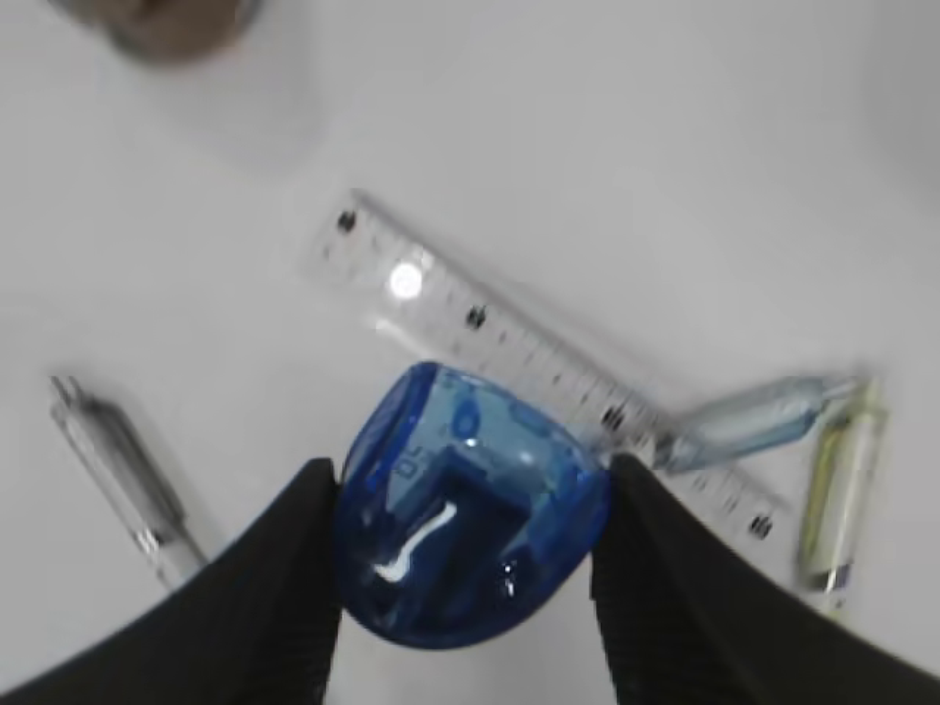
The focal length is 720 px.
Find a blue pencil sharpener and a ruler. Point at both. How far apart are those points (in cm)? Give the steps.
Blue pencil sharpener: at (475, 503), depth ≈ 10.4 cm
Ruler: at (445, 315), depth ≈ 22.4 cm
Offset in the image plane ≈ 3.0 cm
Depth offset = 22.4 - 10.4 = 12.0 cm
Distance = sqrt(offset in the image plane^2 + depth offset^2) = sqrt(3.0^2 + 12.0^2) = 12.4 cm
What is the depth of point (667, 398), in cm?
22.0
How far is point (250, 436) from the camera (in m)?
0.23
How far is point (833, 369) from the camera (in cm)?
21.5
